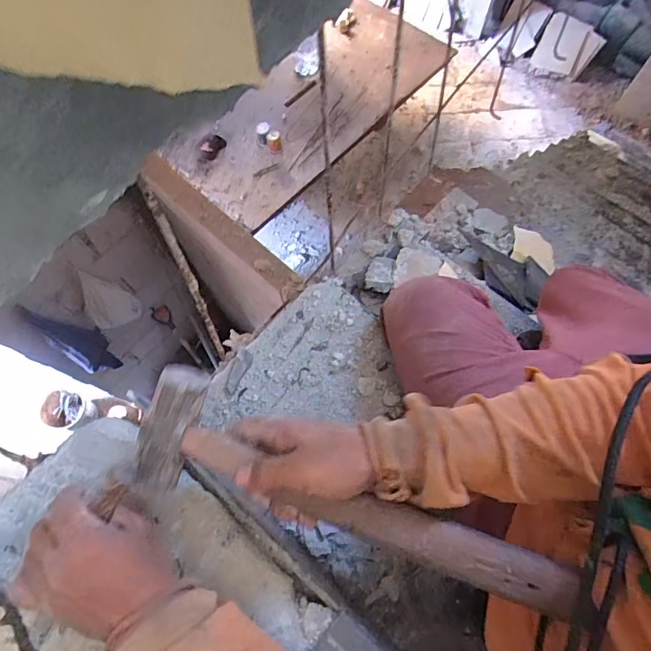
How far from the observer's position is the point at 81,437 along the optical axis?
415mm

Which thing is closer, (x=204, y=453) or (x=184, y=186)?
(x=204, y=453)

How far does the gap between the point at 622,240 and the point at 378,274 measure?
46.46 inches

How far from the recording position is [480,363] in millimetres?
488

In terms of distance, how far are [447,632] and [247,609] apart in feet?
0.875

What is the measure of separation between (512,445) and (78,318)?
214.3 centimetres

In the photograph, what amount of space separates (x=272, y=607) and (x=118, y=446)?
0.202 m

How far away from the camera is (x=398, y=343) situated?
0.561 meters

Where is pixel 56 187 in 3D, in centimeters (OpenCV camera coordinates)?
(-14.3, -7.3, 22.9)

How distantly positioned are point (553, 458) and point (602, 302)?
34.0 cm

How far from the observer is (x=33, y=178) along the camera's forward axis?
217mm

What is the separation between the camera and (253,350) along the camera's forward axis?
0.609 m

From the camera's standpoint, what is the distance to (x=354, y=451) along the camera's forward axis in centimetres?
31.2

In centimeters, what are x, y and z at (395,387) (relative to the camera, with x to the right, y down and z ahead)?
(9.5, 8.5, 58.7)

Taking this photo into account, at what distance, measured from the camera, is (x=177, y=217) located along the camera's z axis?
1706mm

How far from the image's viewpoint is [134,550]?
31.6cm

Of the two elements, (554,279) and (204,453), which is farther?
(554,279)

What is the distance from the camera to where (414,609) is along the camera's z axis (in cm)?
50.1

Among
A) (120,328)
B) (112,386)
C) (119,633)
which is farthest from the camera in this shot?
(112,386)

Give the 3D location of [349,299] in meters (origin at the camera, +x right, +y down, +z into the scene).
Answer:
(0.035, -0.039, 0.635)

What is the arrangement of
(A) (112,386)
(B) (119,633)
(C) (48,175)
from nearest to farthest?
(C) (48,175) → (B) (119,633) → (A) (112,386)

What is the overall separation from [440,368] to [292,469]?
24.4 cm

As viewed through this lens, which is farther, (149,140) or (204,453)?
(204,453)
